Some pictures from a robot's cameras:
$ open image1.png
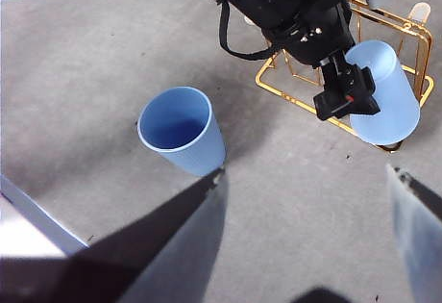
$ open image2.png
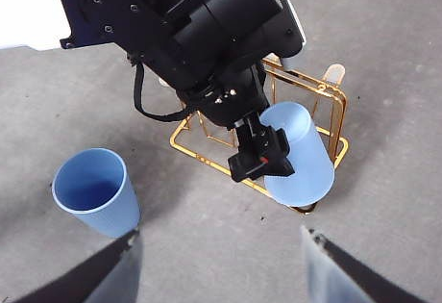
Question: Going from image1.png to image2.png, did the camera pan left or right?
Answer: right

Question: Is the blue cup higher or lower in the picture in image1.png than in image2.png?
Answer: higher

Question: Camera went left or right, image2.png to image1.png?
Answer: left

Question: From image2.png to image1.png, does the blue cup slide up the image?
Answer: yes

